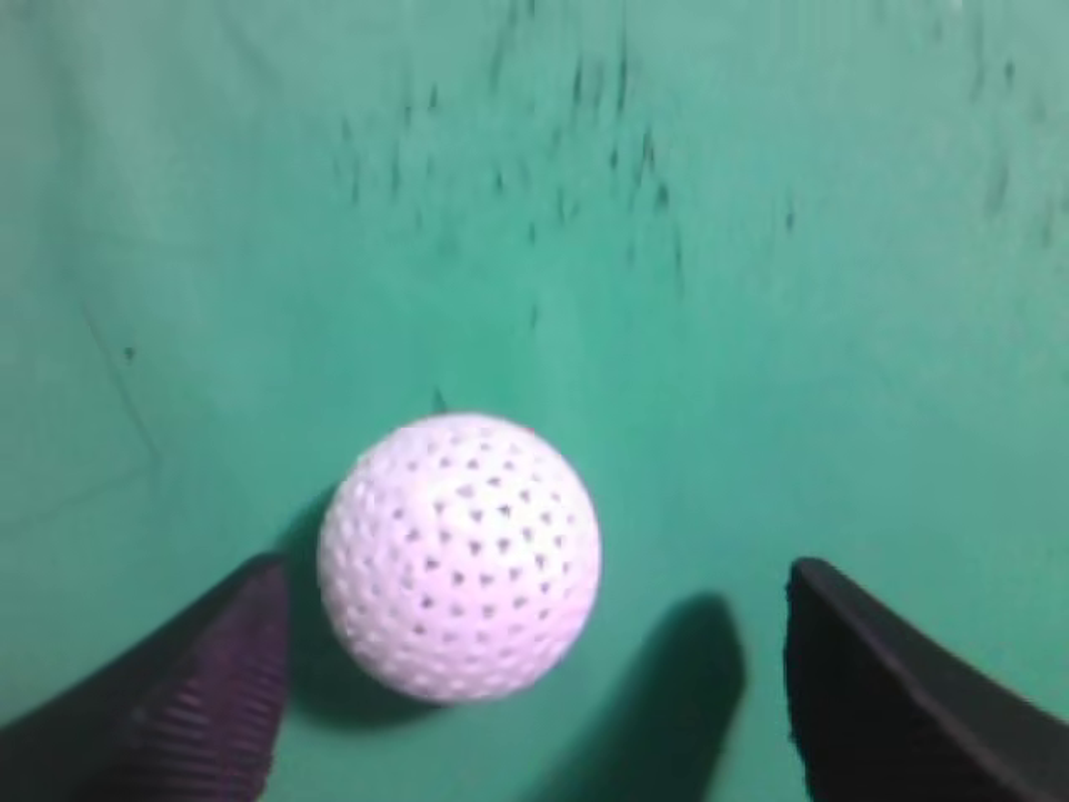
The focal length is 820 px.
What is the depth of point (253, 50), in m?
0.138
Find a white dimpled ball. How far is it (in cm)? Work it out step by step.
Pixel: (460, 555)
Opposite edges: (459, 413), (459, 702)
Apparent size = 702 − 413 = 289 px
True size ≈ 4.0 cm
Distance = focal length × true size / apparent size = 820 × 4.0 / 289 = 11.3 cm
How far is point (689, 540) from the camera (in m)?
0.138
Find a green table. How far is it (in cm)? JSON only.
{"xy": [785, 335], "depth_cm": 13.8}
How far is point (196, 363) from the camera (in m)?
0.138
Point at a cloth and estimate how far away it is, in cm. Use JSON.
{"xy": [585, 101], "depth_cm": 13.8}
